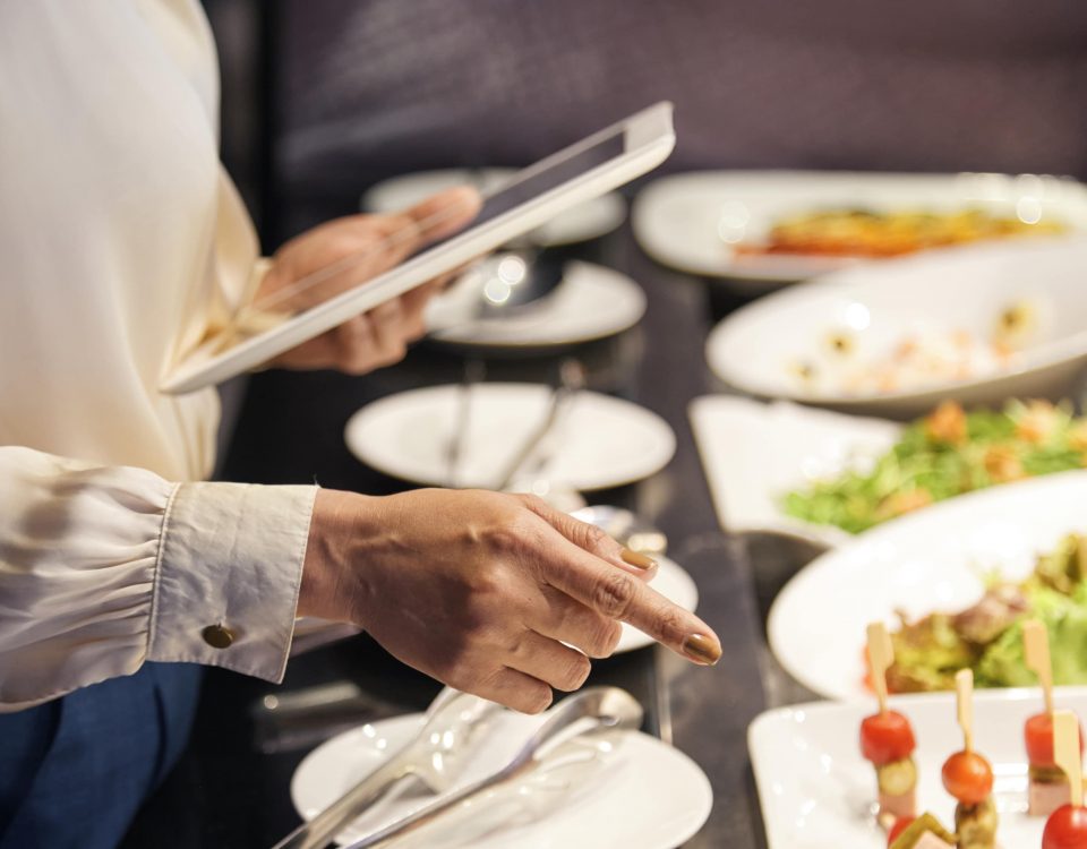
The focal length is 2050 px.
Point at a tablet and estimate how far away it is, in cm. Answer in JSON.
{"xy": [450, 251], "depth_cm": 89.9}
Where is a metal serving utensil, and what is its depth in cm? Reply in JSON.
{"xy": [546, 426], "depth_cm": 122.6}
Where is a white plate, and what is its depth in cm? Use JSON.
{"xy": [505, 432], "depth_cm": 130.8}
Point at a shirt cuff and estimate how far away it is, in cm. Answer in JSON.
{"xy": [231, 576], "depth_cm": 80.0}
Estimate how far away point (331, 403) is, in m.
1.39
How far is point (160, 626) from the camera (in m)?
0.80
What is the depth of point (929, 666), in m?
1.00
